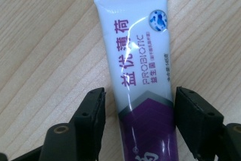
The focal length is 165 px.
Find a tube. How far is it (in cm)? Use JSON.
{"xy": [140, 76], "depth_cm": 9.3}
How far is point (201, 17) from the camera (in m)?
0.10
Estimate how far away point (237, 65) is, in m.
0.10
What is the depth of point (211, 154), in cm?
7.1
